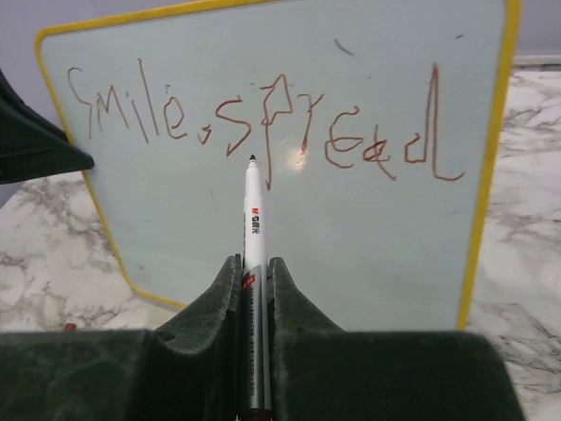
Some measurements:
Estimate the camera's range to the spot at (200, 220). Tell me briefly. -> 0.323 m, roughly.
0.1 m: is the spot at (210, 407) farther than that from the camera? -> No
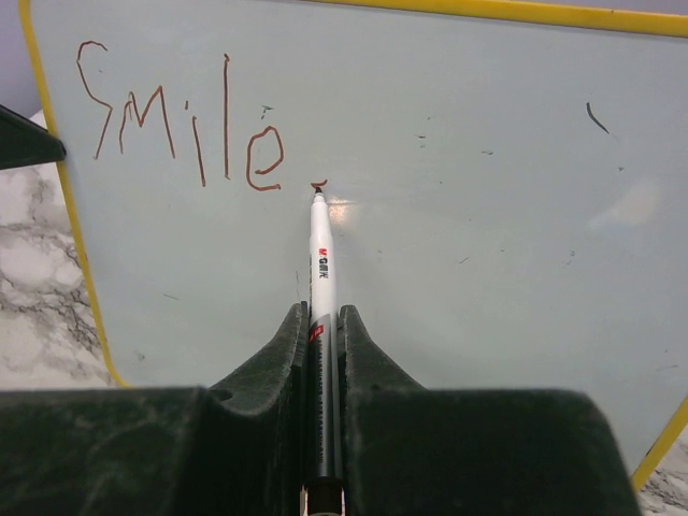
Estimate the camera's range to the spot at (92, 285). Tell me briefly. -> 0.282 m, roughly.
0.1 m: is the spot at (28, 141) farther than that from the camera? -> Yes
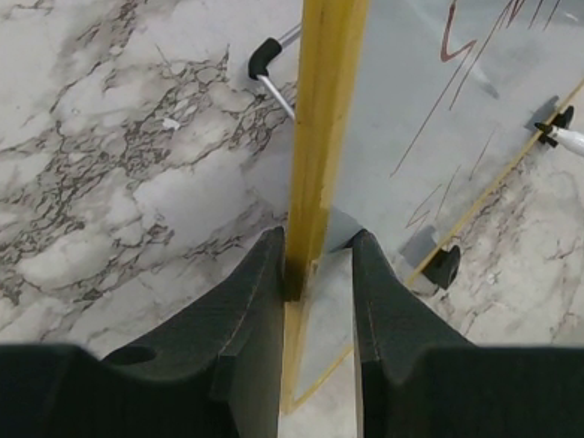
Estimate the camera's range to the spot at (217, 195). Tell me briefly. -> 0.314 m, roughly.
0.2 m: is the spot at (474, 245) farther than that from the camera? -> Yes
